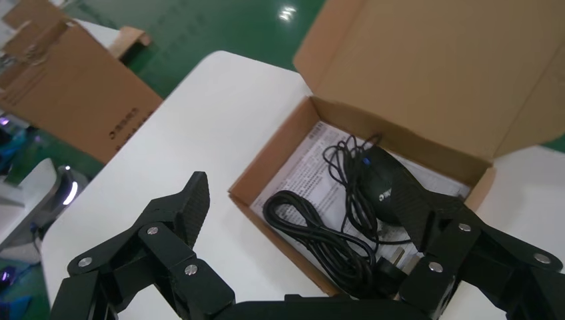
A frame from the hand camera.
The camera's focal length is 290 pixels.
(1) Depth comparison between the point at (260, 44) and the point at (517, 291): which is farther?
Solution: point at (260, 44)
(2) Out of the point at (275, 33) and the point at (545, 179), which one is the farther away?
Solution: point at (275, 33)
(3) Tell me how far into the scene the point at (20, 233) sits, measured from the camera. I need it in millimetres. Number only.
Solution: 1908
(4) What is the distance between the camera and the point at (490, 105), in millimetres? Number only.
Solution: 260
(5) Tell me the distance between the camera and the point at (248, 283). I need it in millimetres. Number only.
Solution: 368
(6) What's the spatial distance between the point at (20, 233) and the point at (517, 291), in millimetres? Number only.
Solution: 2609
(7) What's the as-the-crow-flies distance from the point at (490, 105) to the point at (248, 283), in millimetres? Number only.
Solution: 328
